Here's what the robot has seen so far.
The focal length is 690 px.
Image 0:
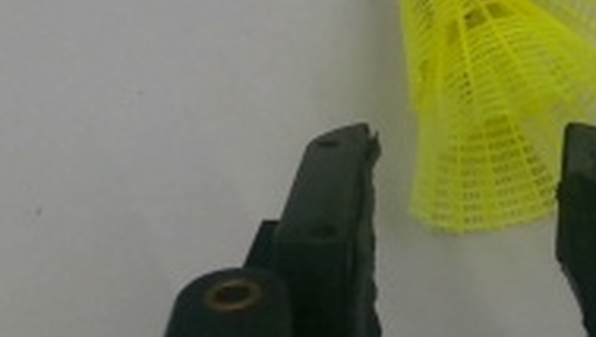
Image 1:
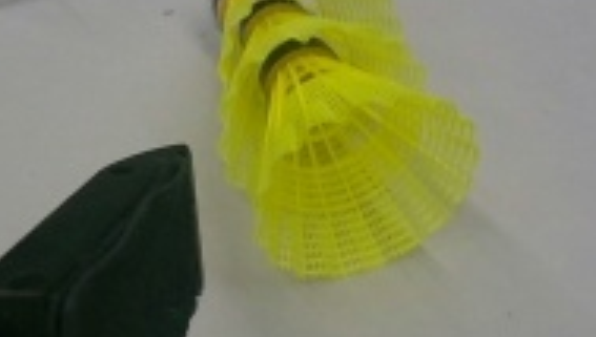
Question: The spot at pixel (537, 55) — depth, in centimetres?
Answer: around 28.4 centimetres

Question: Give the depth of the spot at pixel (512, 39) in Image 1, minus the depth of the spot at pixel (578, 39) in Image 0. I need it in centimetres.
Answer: 13.1 centimetres

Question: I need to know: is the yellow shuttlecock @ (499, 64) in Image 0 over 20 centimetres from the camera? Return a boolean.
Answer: false

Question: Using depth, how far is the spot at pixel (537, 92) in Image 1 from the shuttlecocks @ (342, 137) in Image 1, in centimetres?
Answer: around 9.9 centimetres

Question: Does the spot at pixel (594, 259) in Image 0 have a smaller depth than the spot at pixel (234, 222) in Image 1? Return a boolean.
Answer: true

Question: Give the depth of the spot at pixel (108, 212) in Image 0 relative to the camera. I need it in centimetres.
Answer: around 18.6 centimetres

